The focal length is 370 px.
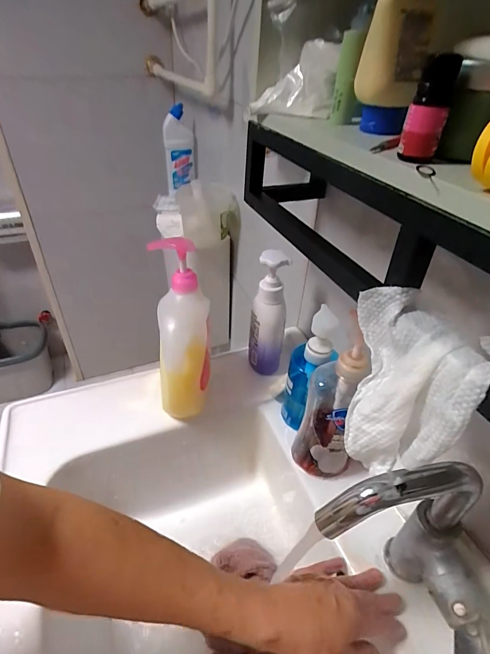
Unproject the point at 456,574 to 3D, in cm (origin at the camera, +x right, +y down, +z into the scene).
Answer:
(19.5, 22.8, 33.6)

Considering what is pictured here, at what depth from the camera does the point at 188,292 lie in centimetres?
50.3

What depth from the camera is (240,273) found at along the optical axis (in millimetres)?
1039

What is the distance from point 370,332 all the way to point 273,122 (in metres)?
0.270

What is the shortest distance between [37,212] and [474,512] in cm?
145.9

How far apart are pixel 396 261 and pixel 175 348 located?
0.316 metres

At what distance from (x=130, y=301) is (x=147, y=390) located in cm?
126.0

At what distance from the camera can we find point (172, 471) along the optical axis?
0.543 metres

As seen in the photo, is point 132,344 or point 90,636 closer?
point 90,636

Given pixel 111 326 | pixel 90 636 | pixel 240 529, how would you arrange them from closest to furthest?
1. pixel 90 636
2. pixel 240 529
3. pixel 111 326

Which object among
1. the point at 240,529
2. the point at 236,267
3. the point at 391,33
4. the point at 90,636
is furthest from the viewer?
the point at 236,267

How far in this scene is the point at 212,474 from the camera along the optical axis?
0.576 metres

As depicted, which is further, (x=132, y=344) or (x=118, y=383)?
(x=132, y=344)

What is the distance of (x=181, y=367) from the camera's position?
49.6 centimetres

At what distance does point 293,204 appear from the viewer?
53.1 centimetres

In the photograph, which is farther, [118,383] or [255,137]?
[118,383]

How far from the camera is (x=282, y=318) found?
1.909 ft

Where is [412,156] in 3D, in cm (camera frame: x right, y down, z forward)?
(11.4, -11.6, 24.8)

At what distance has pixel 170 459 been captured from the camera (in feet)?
1.767

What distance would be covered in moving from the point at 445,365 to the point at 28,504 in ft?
0.999

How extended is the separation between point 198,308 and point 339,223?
10.23 inches

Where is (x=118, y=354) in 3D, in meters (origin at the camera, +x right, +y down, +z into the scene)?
(-0.661, 0.144, 1.907)

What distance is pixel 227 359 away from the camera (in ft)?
2.141
